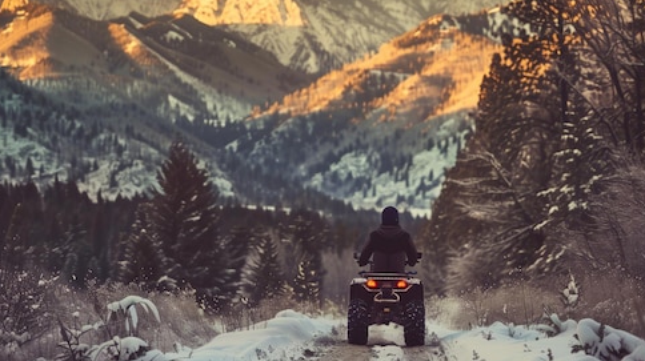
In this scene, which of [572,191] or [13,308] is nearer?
[13,308]

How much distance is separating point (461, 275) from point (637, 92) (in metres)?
14.2

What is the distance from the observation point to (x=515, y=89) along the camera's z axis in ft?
100

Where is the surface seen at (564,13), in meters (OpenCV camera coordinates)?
(8.56, -5.90, 28.73)

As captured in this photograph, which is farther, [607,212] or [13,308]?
[607,212]

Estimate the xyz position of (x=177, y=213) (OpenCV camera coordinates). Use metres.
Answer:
(-7.88, 1.82, 44.22)

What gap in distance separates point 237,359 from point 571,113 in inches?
818

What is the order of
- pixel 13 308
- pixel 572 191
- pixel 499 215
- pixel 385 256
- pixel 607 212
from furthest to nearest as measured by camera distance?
pixel 499 215 > pixel 572 191 > pixel 607 212 > pixel 385 256 > pixel 13 308

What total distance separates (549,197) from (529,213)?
4.39 meters

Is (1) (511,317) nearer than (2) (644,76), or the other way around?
(1) (511,317)

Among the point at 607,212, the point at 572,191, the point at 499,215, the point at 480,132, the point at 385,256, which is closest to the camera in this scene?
the point at 385,256

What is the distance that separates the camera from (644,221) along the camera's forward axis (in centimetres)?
1720

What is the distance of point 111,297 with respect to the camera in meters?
17.2

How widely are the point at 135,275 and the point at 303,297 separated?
48.6 feet

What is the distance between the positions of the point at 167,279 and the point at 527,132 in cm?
1783

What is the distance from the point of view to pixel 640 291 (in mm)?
14664

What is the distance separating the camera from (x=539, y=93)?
101 feet

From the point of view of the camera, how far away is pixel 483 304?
22.2m

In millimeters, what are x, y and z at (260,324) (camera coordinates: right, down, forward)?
(-1261, 2929, 16516)

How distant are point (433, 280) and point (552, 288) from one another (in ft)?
137

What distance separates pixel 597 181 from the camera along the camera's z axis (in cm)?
2541

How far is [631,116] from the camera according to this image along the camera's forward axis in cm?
2738

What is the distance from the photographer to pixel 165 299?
19406 millimetres
